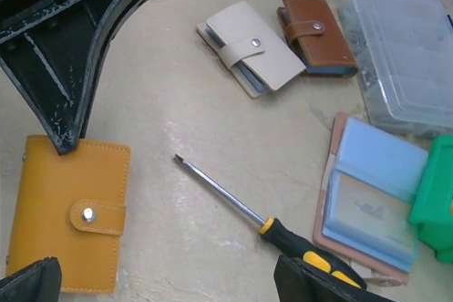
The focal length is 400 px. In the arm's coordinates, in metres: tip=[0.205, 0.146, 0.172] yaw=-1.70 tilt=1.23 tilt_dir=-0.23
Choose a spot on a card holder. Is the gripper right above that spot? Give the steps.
Card holder: pixel (256, 57)
Spot straight below the gripper: (111, 301)
Error right in the picture: about 0.134 m
Error up in the picture: about 0.246 m
Picture right, in the arm's axes = (cos(yaw), sin(yaw)) = (cos(-1.70), sin(-1.70)) = (-0.129, -0.992)
Picture up, in the arm's axes = (-sin(yaw), cos(yaw)) = (0.992, -0.129)
Move = error right * picture right + error up * picture up = 0.134 * (-0.129, -0.992) + 0.246 * (0.992, -0.129) = (0.227, -0.165) m
Goal = tip + move = (0.205, 0.146) + (0.227, -0.165) = (0.432, -0.019) m
Length of the move = sqrt(0.227^2 + (-0.165)^2) = 0.281 m
Lined up (within 0.02 m)? 0.281 >= 0.02, so no
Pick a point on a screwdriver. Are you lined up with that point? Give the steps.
Screwdriver: pixel (291, 244)
Spot straight below the gripper: (111, 301)
Error right in the picture: about 0.148 m
Error up in the picture: about 0.049 m
Picture right, in the arm's axes = (cos(yaw), sin(yaw)) = (cos(-1.70), sin(-1.70)) = (-0.129, -0.992)
Picture up, in the arm's axes = (-sin(yaw), cos(yaw)) = (0.992, -0.129)
Move = error right * picture right + error up * picture up = 0.148 * (-0.129, -0.992) + 0.049 * (0.992, -0.129) = (0.030, -0.153) m
Goal = tip + move = (0.205, 0.146) + (0.030, -0.153) = (0.235, -0.007) m
Length of the move = sqrt(0.030^2 + (-0.153)^2) = 0.156 m
Lined up (within 0.02 m)? 0.156 >= 0.02, so no
